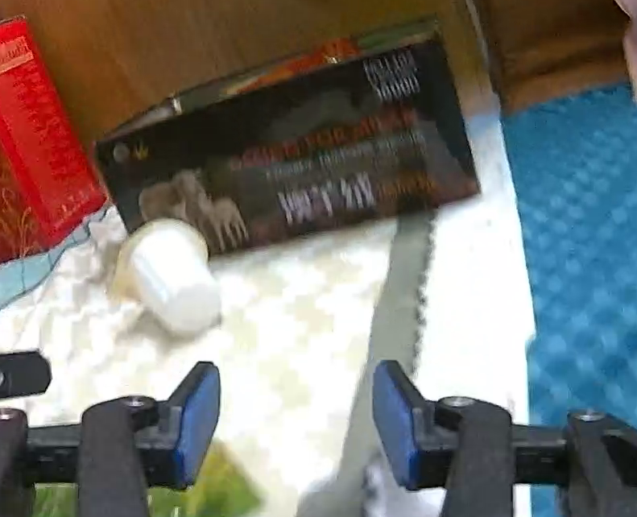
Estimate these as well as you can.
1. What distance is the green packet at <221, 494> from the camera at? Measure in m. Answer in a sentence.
Along the camera's viewing axis, the green packet at <221, 494> is 0.171m out.
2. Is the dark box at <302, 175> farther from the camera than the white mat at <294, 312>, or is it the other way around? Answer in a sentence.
In terms of distance to the camera, between the dark box at <302, 175> and the white mat at <294, 312> the larger belongs to the dark box.
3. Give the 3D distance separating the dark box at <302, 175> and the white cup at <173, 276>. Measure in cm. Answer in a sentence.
Measured point to point, the dark box at <302, 175> and the white cup at <173, 276> are 8.8cm apart.
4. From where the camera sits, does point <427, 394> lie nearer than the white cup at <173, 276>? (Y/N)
Y
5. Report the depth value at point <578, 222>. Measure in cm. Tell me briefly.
The estimated depth of point <578, 222> from the camera is 23.4cm.
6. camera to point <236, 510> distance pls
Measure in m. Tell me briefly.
From the lens, point <236, 510> is about 0.163m away.
